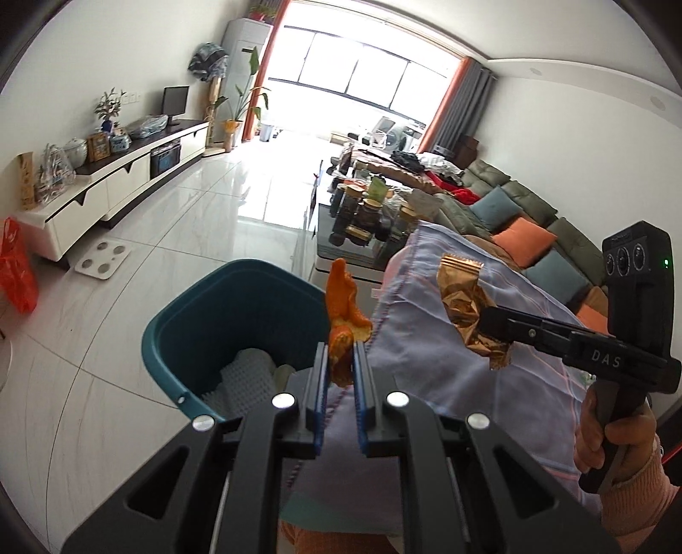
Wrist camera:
camera range to the spot at pixel (215,266) - 1.22 metres.
nearer item, the spot at pixel (373,397) vs the spot at pixel (296,296) - The spot at pixel (373,397).
teal bin (x, y) - (188,324)
